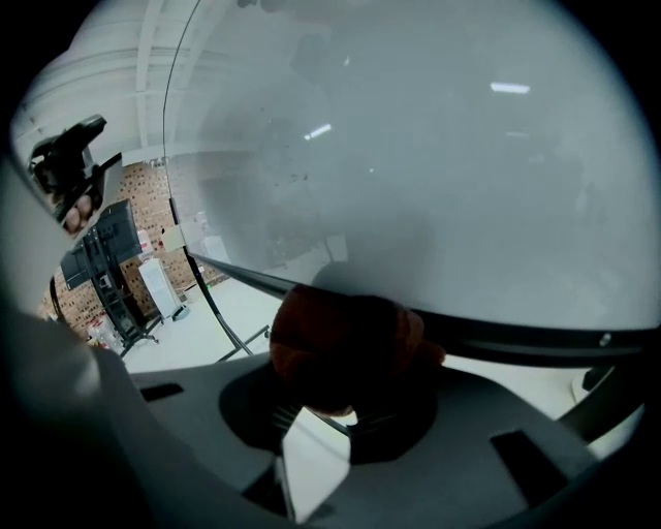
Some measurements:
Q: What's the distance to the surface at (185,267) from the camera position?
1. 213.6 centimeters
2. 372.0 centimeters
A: 1. 213.6 centimeters
